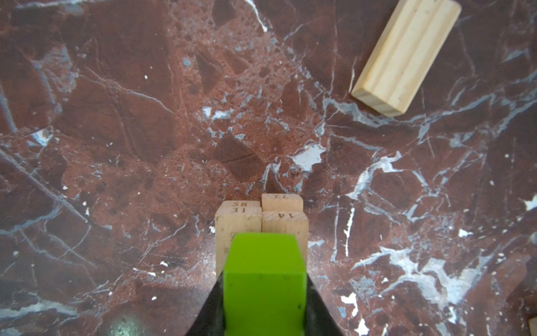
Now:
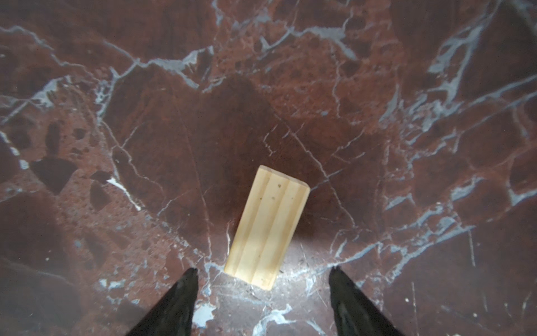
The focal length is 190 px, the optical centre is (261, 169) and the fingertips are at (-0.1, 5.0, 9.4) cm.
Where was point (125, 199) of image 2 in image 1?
[252, 16]
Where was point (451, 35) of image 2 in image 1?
out of view
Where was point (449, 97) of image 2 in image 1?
out of view
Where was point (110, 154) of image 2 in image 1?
out of view
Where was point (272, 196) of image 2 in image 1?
[426, 10]
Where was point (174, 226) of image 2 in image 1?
[299, 54]
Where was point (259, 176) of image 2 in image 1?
out of view
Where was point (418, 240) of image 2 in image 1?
[526, 96]
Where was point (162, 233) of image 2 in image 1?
[284, 60]
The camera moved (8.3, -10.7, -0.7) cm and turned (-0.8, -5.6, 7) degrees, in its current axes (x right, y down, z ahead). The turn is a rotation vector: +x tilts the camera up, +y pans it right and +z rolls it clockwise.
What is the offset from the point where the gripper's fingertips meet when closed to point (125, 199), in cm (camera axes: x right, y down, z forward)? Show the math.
Same point in image 1: (252, 16)
Lens distortion: small
Corrected for the turn = (252, 16) rotated by (0.8, 5.6, -7) degrees = (252, 13)
Disparity in y = 13 - 199 = -186 px
Pixels from centre = 13 - 169 = -156 px
Depth = (focal length * move down - pixels from centre * move ahead) / disparity = (190 * (-10.7) - (-156) * (-0.7)) / (-186) = (-2033 - 109.2) / (-186) = -2142.2 / (-186) = 11.5 cm
Right of the camera = (x - centre x) * depth / focal length = (125 - 261) * 11.5 / 190 = -8.2 cm
Down from the camera = (y - centre y) * depth / focal length = (199 - 169) * 11.5 / 190 = 1.8 cm
Offset = (right, down, depth) - fingertips = (-8.2, 1.8, 11.5) - (-0.1, 5.0, 9.4) = (-8.1, -3.2, 2.1) cm
Would closing now pinch that exact spot? no
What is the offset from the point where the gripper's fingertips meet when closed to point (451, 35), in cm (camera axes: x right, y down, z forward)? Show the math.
Same point in image 1: out of view, so can't triangulate
Depth by eye: about 9.7 cm
Right of the camera: about 9.8 cm
Down from the camera: about -6.5 cm
Offset = (right, down, depth) - fingertips = (9.8, -6.5, 9.7) - (-0.1, 5.0, 9.4) = (9.9, -11.5, 0.3) cm
Would closing now pinch that exact spot? no
